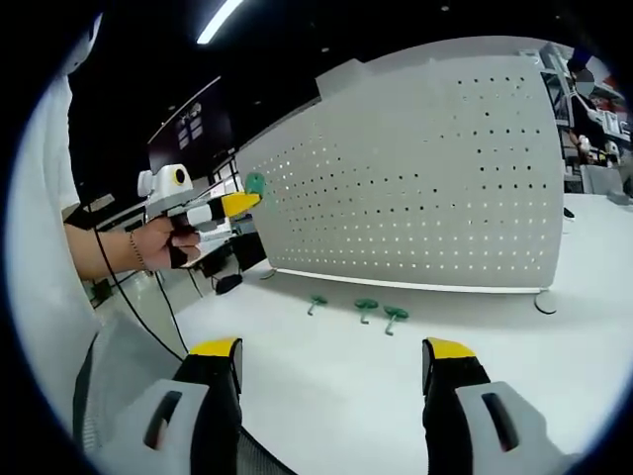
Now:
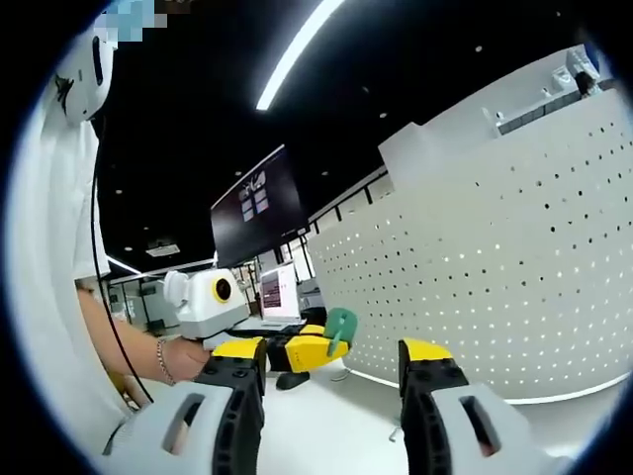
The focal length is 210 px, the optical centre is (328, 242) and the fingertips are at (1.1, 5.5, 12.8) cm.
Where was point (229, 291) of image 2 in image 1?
[184, 177]
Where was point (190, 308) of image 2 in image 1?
[158, 191]
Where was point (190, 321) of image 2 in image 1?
[158, 200]
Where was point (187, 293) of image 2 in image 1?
[154, 184]
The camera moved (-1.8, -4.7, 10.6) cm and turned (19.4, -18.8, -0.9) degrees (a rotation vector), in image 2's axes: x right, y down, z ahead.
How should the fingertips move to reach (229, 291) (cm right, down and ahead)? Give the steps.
Same point in image 1: (184, 177)
Lens distortion: too large to triangulate
Depth: about 20.4 cm
Right of the camera: about -10.6 cm
Down from the camera: about 5.2 cm
Offset = (right, down, depth) - fingertips = (-10.6, 5.2, 20.4) - (1.1, 5.5, 12.8) = (-11.7, -0.3, 7.6) cm
If I closed now, would that point be between the fingertips? no
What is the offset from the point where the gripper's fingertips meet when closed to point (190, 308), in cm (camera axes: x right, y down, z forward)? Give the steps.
Same point in image 1: (158, 191)
Lens distortion: too large to triangulate
Depth: about 16.4 cm
Right of the camera: about -13.4 cm
Down from the camera: about 6.3 cm
Offset = (right, down, depth) - fingertips = (-13.4, 6.3, 16.4) - (1.1, 5.5, 12.8) = (-14.5, 0.8, 3.6) cm
If I closed now, would that point be between the fingertips? no
